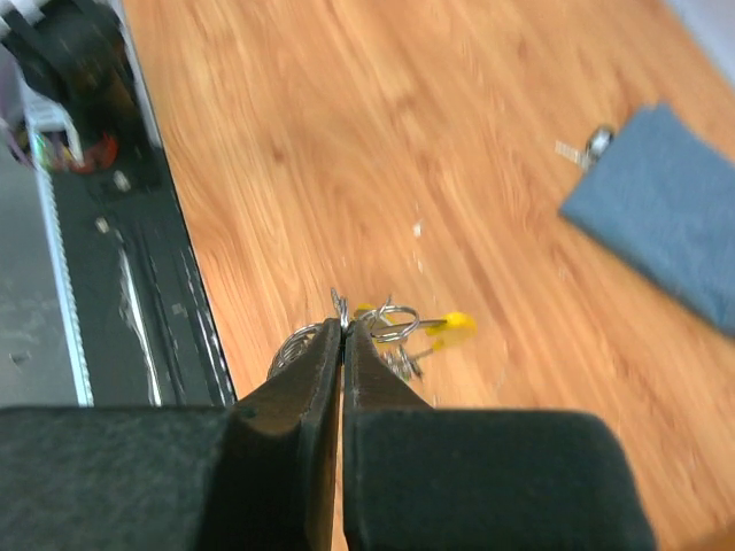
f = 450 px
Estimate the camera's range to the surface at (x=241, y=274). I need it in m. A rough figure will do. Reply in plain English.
About 0.45 m.
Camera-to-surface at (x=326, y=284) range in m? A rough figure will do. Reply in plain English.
0.45 m or so.
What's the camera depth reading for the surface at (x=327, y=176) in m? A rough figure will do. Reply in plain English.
Somewhere near 0.49 m.
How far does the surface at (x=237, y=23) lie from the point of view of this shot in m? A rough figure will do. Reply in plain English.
Depth: 0.56 m.
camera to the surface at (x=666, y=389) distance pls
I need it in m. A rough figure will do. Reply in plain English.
About 0.44 m from the camera.
